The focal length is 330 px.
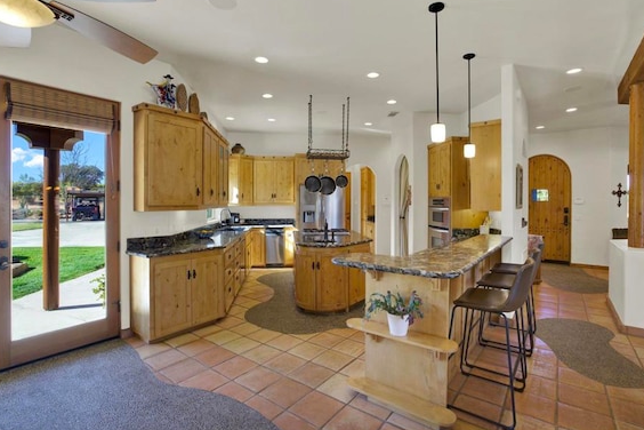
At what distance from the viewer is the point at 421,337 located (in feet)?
6.66

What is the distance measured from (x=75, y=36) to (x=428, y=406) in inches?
158

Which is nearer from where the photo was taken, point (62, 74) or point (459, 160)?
point (62, 74)

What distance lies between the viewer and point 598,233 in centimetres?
635

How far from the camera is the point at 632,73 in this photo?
127 inches

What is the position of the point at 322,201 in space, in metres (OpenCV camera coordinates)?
(0.02, -0.28, 6.76)

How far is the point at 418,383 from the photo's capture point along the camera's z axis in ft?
6.94

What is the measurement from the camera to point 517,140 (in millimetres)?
3756

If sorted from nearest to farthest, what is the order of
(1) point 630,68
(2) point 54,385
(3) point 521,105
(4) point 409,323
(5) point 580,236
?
(4) point 409,323 → (2) point 54,385 → (1) point 630,68 → (3) point 521,105 → (5) point 580,236

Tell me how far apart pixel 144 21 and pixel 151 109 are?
768mm

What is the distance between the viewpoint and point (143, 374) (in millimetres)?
2623

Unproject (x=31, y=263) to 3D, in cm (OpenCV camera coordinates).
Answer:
(-244, 41, 285)

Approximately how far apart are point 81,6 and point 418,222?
479 centimetres

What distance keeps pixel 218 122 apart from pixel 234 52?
3.03 m

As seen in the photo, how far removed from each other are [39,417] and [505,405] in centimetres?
297

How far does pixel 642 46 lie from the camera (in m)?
2.85

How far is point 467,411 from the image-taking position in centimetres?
209

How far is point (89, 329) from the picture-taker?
312 centimetres

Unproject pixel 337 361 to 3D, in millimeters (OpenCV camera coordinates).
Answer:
(133, 1229, 2774)

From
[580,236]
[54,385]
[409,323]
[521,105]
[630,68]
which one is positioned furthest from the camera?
[580,236]

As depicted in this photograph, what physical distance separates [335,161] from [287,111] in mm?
1740

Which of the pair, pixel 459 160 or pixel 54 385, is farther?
pixel 459 160

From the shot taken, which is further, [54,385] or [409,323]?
[54,385]
